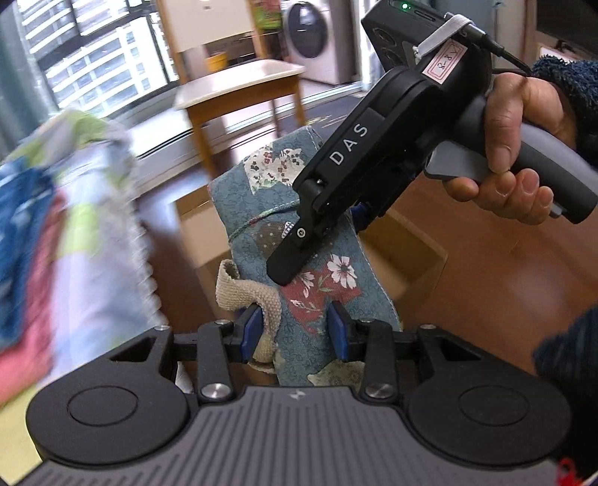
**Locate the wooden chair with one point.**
(239, 94)

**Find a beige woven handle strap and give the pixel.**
(258, 295)

